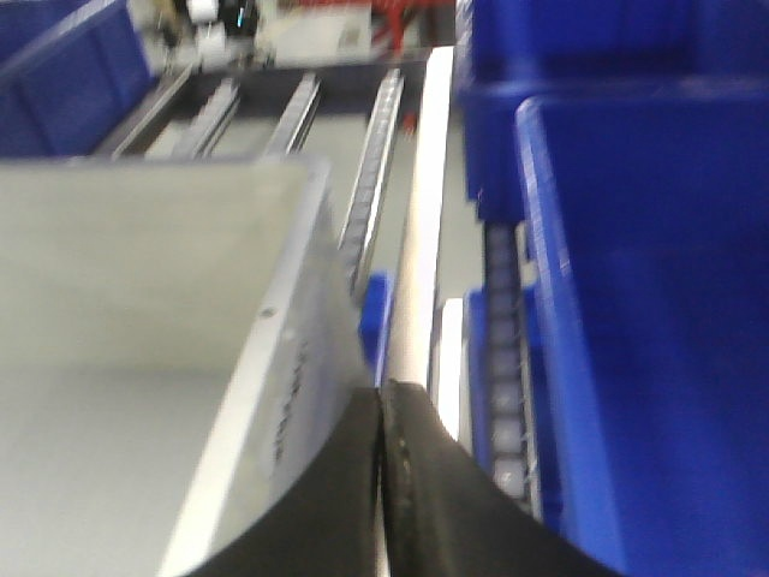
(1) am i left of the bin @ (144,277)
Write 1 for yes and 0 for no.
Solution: 0
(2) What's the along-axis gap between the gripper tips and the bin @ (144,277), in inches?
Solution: 12.7
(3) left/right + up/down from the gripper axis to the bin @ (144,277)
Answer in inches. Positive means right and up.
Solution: [-7.1, -3.9]
